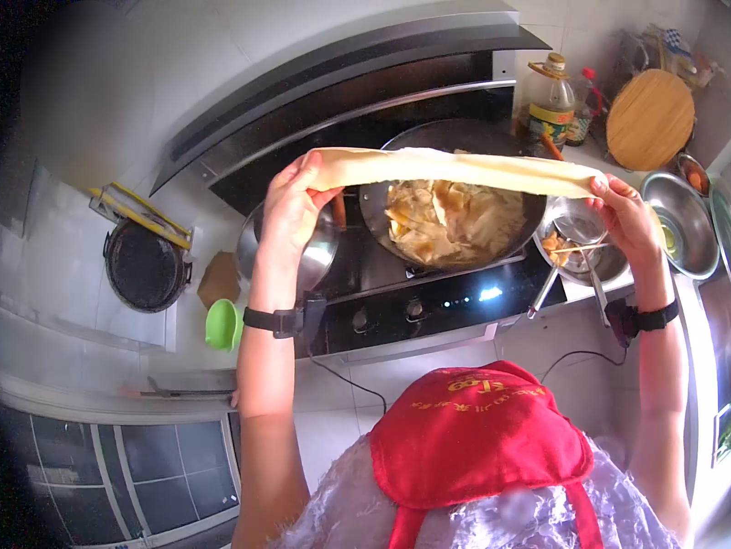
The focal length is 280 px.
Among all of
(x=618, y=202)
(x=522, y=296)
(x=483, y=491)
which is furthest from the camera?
(x=522, y=296)

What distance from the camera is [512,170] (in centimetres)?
28.2

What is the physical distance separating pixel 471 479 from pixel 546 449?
0.078 metres

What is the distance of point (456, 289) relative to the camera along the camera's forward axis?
647 millimetres

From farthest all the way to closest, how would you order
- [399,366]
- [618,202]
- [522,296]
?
[399,366], [522,296], [618,202]

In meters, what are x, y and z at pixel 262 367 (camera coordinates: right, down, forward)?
(-0.130, 0.111, 0.319)

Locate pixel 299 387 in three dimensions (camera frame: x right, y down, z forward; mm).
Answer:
(-349, 559, 1317)

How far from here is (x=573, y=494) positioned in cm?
11.8

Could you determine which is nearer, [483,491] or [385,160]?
[483,491]

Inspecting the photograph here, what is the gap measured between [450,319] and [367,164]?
474 mm

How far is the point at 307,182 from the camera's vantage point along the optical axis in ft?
1.079

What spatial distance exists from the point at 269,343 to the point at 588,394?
1.900 m

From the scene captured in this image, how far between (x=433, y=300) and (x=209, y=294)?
2.613 feet

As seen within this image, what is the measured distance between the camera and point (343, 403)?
1.379 m

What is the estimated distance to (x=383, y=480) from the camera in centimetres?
18.9

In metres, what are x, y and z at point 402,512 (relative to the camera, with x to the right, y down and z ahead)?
(0.018, 0.174, 0.153)

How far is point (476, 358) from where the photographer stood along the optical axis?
1267mm

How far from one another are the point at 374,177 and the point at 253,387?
0.293 m

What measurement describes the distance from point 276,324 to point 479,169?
11.88 inches

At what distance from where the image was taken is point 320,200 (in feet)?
1.173

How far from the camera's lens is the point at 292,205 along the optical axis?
12.47 inches

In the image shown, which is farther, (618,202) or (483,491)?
(618,202)
